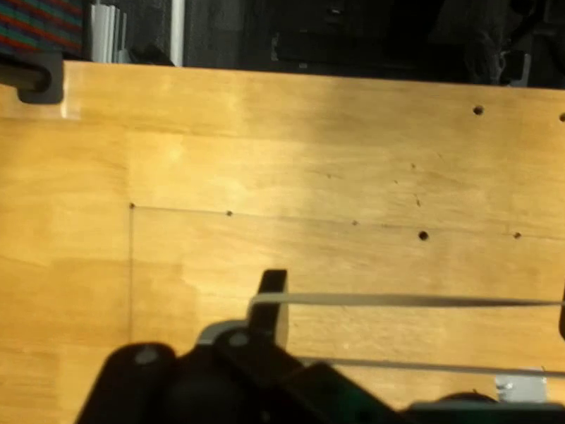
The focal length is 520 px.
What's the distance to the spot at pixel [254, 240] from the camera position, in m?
0.539 m.

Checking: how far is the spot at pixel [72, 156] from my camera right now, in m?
0.569 m.

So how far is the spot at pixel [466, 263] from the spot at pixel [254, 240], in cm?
21.5 cm.

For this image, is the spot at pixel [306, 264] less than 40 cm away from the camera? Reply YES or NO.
NO.

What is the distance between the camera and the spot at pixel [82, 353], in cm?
58.6 cm.

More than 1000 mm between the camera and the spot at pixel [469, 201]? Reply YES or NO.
NO.

